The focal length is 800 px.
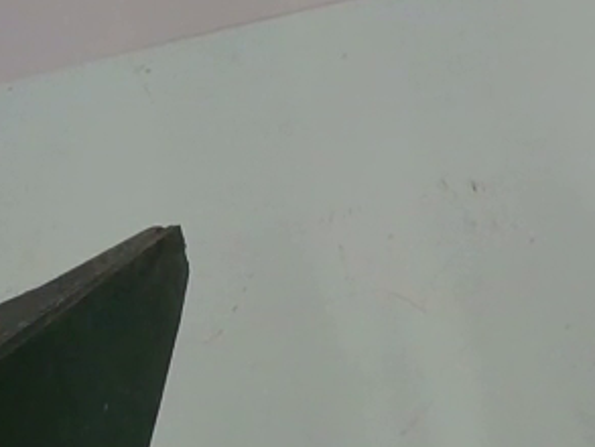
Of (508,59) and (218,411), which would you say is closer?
(218,411)

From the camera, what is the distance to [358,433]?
48.7 centimetres

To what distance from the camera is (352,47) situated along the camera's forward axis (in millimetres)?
674

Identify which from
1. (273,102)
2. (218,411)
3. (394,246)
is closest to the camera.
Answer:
(218,411)

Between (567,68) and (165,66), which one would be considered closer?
(567,68)

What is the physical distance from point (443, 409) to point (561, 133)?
0.748 feet

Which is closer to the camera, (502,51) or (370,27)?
(502,51)

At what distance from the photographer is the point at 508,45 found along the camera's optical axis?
63.4 cm

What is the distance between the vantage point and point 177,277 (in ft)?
0.507

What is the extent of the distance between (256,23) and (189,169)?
0.544 feet

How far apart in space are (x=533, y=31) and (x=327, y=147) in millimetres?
200

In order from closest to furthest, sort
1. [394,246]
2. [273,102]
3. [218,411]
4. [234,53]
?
[218,411] < [394,246] < [273,102] < [234,53]

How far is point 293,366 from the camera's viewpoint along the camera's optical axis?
0.523 m

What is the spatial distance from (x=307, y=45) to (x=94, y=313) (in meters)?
0.597

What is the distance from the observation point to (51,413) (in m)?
0.105

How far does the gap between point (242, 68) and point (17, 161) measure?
19.9 cm

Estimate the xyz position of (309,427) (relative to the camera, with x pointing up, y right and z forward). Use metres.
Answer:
(-0.123, 0.009, 0.497)

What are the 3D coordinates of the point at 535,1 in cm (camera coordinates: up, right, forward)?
(19.2, 20.5, 65.6)

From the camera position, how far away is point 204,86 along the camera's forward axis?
68.9 cm

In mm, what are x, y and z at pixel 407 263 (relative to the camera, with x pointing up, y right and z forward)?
(-27, 75, 544)

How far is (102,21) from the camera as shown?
0.707 meters

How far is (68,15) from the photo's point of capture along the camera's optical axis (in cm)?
69.8

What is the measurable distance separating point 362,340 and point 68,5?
0.389 m
